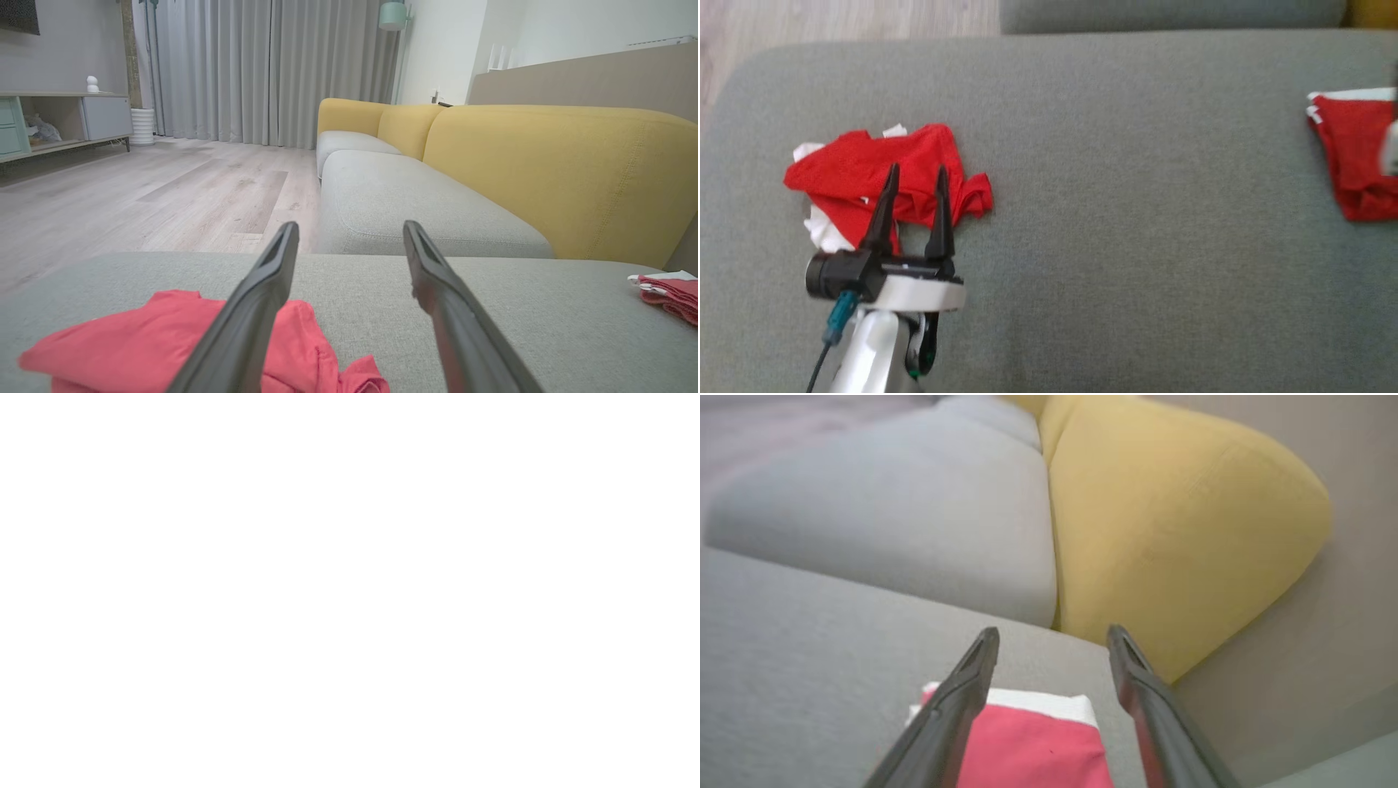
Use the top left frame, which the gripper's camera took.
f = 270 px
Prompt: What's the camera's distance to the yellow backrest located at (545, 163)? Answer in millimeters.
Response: Close to 771 millimeters.

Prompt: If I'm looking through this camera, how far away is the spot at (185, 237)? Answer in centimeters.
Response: Somewhere near 110.0 centimeters.

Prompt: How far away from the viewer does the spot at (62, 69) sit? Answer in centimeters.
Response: The camera is 190.1 centimeters from the spot at (62, 69).

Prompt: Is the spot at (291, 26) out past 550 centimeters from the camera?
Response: no

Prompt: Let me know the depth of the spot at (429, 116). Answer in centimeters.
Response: Its depth is about 163.3 centimeters.

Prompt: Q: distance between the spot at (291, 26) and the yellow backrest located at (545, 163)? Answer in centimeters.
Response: About 332.2 centimeters, straight-line.

